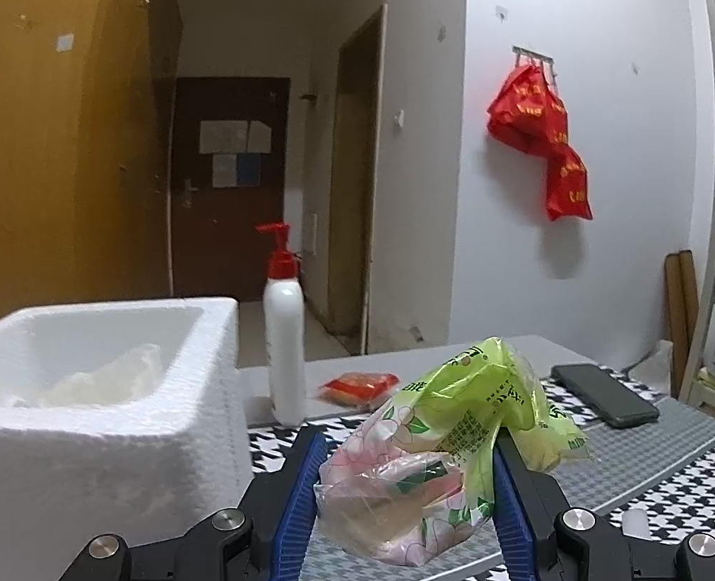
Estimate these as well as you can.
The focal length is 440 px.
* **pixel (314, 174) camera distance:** 3.42 m.
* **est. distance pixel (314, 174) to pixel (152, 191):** 1.29 m.
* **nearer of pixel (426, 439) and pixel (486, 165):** Pixel (426, 439).
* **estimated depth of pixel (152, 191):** 2.77 m.
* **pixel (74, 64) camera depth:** 1.05 m.
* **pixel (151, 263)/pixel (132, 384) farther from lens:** Pixel (151, 263).
